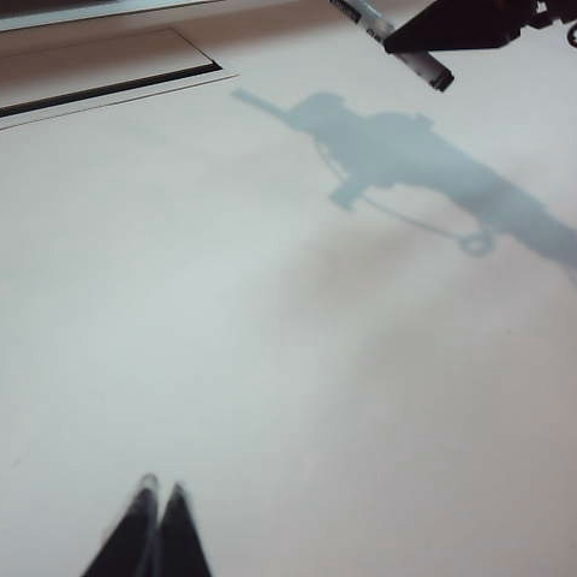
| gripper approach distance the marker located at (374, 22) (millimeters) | 381 |
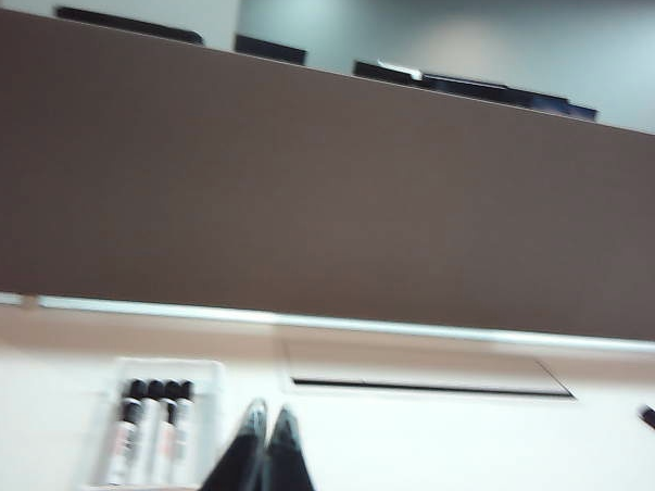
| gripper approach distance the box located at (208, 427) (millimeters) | 240 |
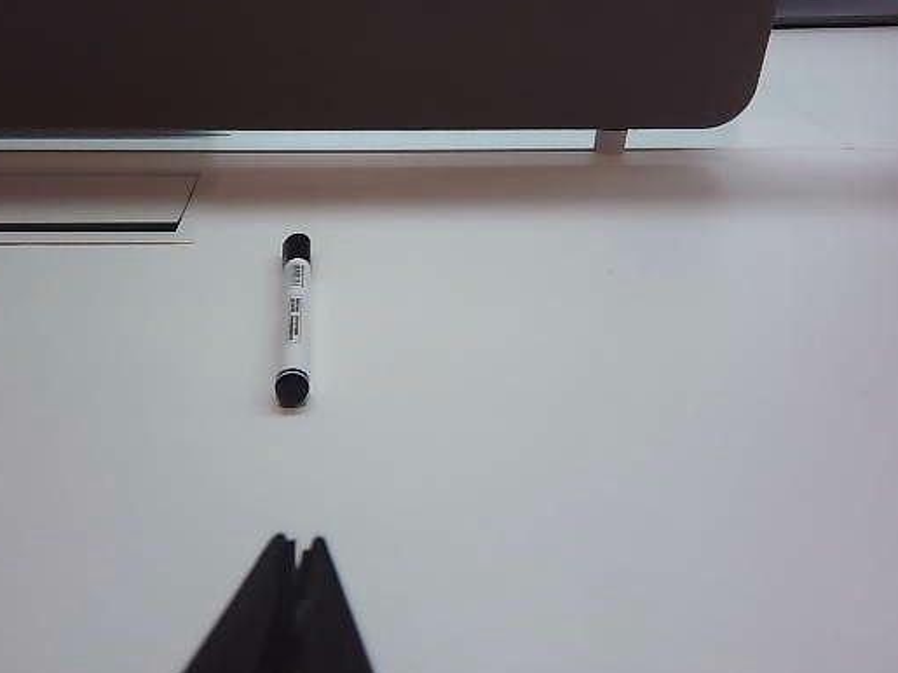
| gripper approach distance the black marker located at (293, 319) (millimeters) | 254 |
